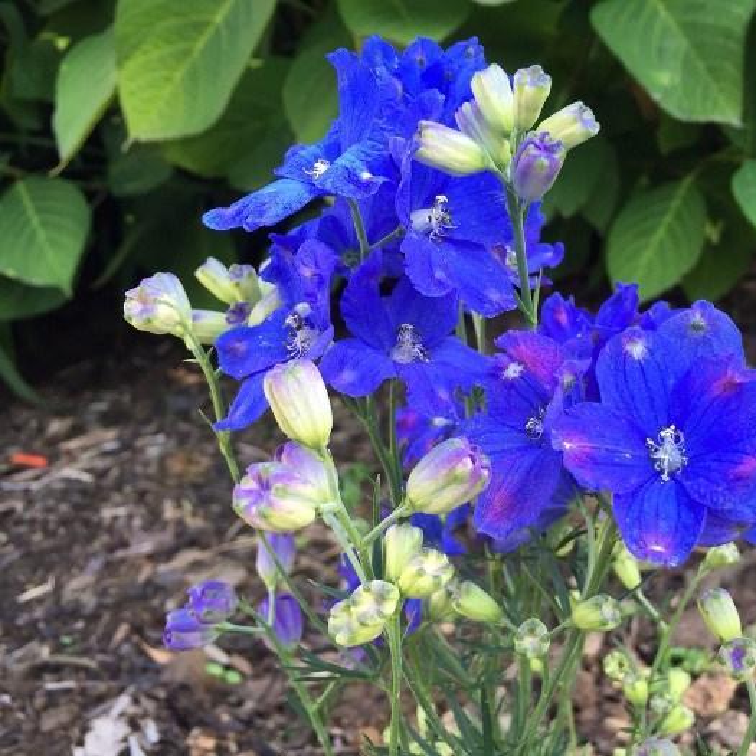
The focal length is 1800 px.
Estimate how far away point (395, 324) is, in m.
0.355
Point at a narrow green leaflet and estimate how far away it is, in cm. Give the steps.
Location: (82, 91)
Edges: (59, 169), (102, 32)
Apparent size = √((102 − 59)² + (169 − 32)²) = 144 px
Actual size ≈ 5.9 cm
Distance = focal length × actual size ÷ apparent size = 1800 × 5.9 ÷ 144 = 73.8 cm
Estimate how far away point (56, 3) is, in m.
0.813
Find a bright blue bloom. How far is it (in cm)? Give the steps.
Location: (522, 434)
Edges: (510, 542), (533, 333)
Apparent size = √((533 − 510)² + (542 − 333)²) = 210 px
Actual size ≈ 4.0 cm
Distance = focal length × actual size ÷ apparent size = 1800 × 4.0 ÷ 210 = 34.3 cm
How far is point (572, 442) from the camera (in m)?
0.323
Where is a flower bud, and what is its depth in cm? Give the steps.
Location: (277, 497)
Edges: (234, 493), (327, 503)
Apparent size = √((327 − 234)² + (503 − 493)²) = 94 px
Actual size ≈ 1.7 cm
Distance = focal length × actual size ÷ apparent size = 1800 × 1.7 ÷ 94 = 32.6 cm
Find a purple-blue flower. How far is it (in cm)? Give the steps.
Location: (399, 343)
Edges: (342, 310), (474, 383)
Apparent size = √((474 − 342)² + (383 − 310)²) = 151 px
Actual size ≈ 3.0 cm
Distance = focal length × actual size ÷ apparent size = 1800 × 3.0 ÷ 151 = 35.8 cm
